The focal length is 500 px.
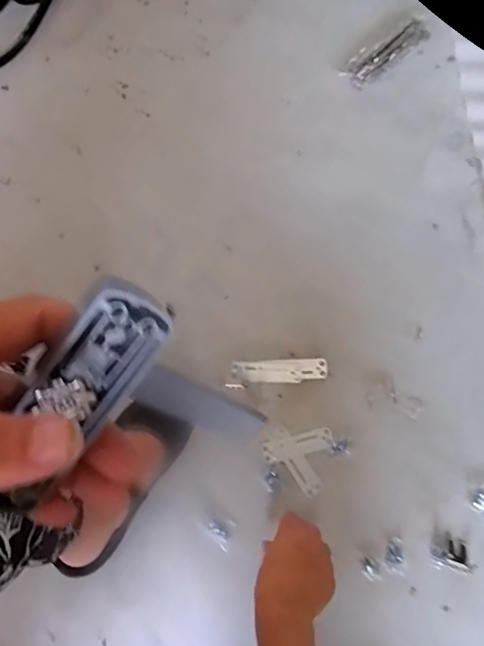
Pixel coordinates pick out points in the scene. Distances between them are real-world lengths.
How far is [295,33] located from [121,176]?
38.5 cm

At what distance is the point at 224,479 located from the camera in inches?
25.72

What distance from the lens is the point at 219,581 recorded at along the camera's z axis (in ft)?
2.05

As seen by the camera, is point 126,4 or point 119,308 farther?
point 126,4

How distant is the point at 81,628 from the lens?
1.994 feet

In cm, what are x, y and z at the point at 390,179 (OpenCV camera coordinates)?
(22.8, -22.1, 77.7)

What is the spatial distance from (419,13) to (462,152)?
262mm

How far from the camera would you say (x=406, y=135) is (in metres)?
0.80

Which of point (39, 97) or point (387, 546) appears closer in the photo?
point (387, 546)

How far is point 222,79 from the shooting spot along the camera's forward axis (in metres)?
0.83

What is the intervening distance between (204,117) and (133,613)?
0.71 meters

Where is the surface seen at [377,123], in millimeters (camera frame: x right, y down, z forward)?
(216, -316, 802)

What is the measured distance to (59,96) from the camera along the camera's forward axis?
2.747 ft

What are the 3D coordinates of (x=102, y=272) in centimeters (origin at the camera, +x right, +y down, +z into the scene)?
(-20.3, -7.3, 73.6)

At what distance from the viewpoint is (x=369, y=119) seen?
31.60 inches

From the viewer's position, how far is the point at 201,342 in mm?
700

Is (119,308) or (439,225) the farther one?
(439,225)

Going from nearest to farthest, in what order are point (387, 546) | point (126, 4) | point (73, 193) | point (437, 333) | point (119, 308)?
point (119, 308) < point (387, 546) < point (437, 333) < point (73, 193) < point (126, 4)

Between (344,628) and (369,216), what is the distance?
55.2 cm

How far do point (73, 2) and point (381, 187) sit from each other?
63.1 centimetres

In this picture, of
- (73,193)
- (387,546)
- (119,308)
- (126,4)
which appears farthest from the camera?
(126,4)

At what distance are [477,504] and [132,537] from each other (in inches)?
17.21

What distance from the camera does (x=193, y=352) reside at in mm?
695
